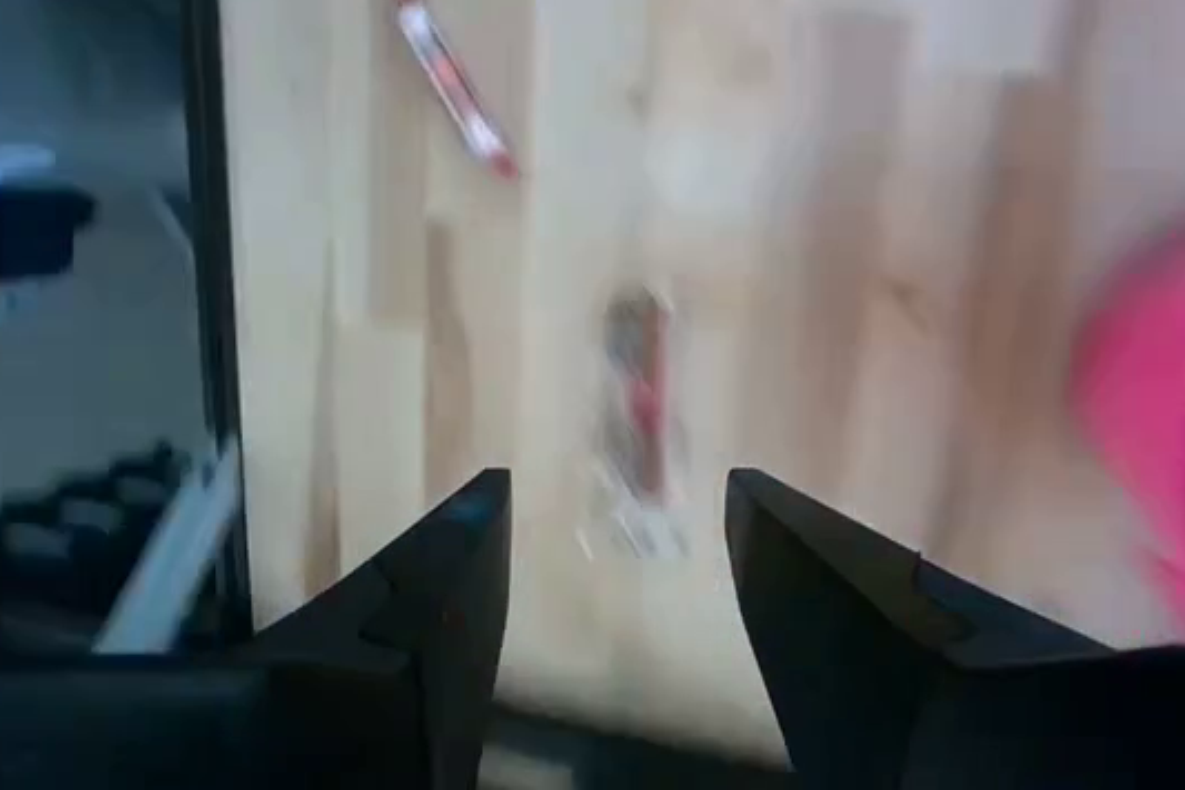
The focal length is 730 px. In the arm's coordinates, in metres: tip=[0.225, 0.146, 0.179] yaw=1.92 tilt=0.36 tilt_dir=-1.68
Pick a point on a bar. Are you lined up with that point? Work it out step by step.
Bar: at (636, 426)
Going straight down, the gripper lands at: (748, 342)
Gap right in the picture ≈ -0.043 m
Gap up in the picture ≈ -0.037 m
Picture right, in the arm's axes = (cos(yaw), sin(yaw)) = (cos(1.92), sin(1.92)) = (-0.342, 0.940)
Picture up, in the arm's axes = (-sin(yaw), cos(yaw)) = (-0.940, -0.342)
Move = gap right × picture right + gap up × picture up = -0.043 × (-0.342, 0.940) + (-0.037) × (-0.940, -0.342) = (0.049, -0.028) m
Target = tip + move = (0.225, 0.146) + (0.049, -0.028) = (0.274, 0.118) m
Distance to move = √(0.049² + (-0.028)²) = 0.056 m
Lined up (within 0.02 m)? 0.056 ≥ 0.02, so no
